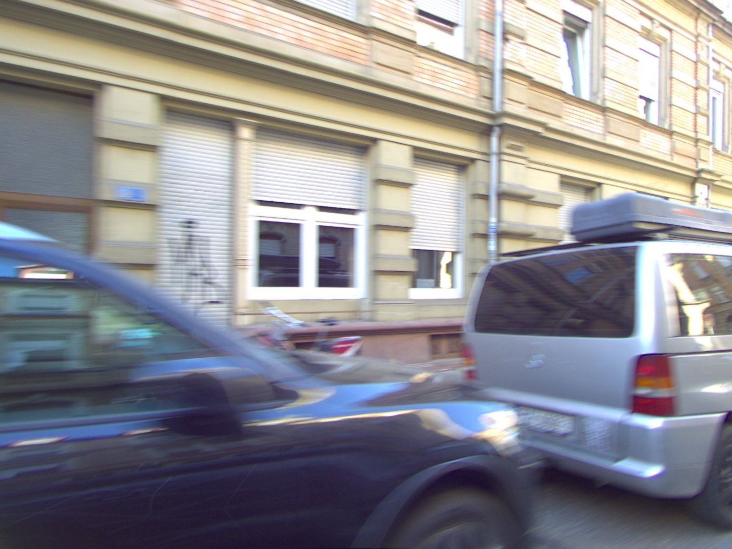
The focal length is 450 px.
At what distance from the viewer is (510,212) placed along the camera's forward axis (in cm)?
814

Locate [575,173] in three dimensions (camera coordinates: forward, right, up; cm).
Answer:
(934, 431, 200)

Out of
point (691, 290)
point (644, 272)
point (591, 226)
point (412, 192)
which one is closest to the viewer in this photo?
point (644, 272)

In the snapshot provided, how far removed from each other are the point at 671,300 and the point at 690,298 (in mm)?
377

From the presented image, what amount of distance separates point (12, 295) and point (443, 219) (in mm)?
7211

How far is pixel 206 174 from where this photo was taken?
5.83m

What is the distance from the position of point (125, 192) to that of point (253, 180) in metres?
1.67

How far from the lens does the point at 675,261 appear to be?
303 cm

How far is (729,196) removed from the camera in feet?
44.0

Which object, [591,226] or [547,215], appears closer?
[591,226]

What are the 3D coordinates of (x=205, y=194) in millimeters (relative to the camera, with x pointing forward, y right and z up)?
(5806, -2076, 995)

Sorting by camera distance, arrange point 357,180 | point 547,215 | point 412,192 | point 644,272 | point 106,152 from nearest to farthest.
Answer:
point 644,272
point 106,152
point 357,180
point 412,192
point 547,215

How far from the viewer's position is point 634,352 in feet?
9.15

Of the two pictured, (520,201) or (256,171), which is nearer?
(256,171)

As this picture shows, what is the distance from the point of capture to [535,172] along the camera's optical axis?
8.66 meters

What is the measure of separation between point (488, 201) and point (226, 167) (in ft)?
14.6

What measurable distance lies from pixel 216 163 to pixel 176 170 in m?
0.52

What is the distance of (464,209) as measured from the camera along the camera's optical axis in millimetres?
8081

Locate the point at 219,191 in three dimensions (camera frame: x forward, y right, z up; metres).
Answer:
(5.90, -1.93, 1.05)

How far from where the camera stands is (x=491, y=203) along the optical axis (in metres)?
7.95

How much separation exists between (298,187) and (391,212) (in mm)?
1458

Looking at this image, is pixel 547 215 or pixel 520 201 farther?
pixel 547 215

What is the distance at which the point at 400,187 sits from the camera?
7.13 meters
